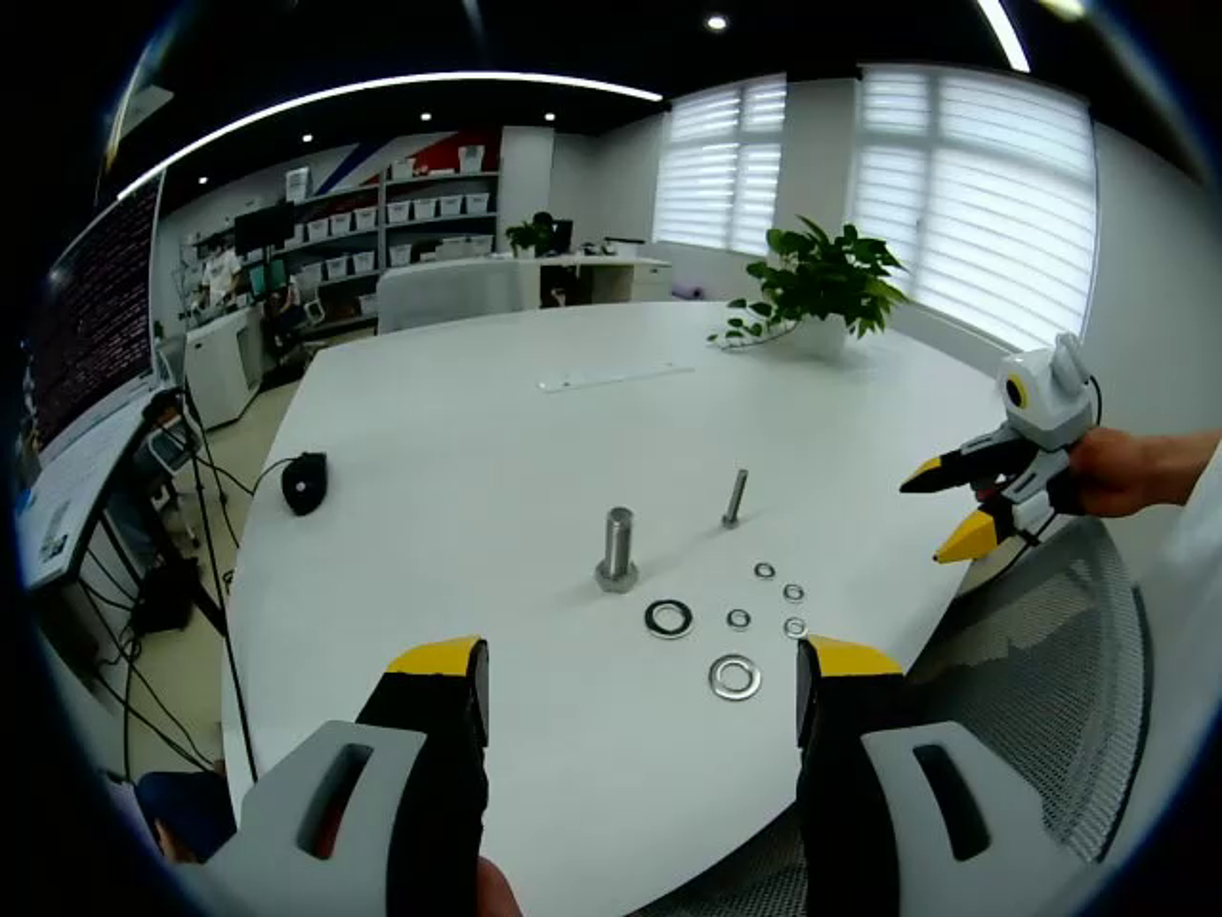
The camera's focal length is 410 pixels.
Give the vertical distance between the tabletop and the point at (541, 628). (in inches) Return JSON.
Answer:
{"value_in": 0.0}
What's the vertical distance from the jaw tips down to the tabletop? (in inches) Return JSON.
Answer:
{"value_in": 5.5}
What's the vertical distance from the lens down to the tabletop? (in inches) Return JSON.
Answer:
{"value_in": 9.9}
